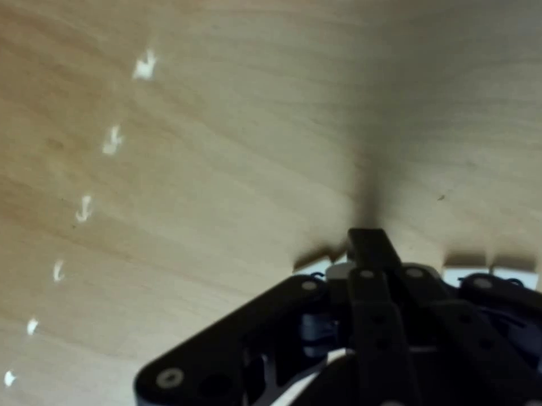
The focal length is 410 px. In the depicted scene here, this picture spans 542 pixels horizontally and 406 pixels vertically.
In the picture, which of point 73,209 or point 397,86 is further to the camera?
point 73,209

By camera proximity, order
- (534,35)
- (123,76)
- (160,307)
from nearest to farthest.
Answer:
(534,35) < (123,76) < (160,307)

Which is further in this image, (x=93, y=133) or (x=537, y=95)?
(x=93, y=133)

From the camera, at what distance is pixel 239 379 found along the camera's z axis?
87 mm

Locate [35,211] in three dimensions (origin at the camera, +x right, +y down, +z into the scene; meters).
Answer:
(-0.106, 0.004, 0.194)

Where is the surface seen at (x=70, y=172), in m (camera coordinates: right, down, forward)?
(-0.087, -0.013, 0.187)

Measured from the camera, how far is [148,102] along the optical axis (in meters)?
0.17

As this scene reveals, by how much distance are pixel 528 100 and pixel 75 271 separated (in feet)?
0.69

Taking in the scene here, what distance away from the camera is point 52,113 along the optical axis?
181mm

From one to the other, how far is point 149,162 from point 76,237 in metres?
0.05

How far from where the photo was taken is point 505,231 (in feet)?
0.56

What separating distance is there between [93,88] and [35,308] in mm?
112

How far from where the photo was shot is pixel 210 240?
0.616ft

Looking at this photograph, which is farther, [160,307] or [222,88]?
[160,307]

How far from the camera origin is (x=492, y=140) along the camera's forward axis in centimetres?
16.1

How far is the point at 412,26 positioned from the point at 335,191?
7.0 centimetres

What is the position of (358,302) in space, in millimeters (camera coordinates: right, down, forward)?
(23, 26, 106)

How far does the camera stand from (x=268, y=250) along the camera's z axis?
0.610 ft

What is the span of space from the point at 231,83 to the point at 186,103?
21 millimetres

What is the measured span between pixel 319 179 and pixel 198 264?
0.224ft

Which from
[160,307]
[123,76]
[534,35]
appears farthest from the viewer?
[160,307]

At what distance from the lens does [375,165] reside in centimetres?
17.0

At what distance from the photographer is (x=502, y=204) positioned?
0.17m
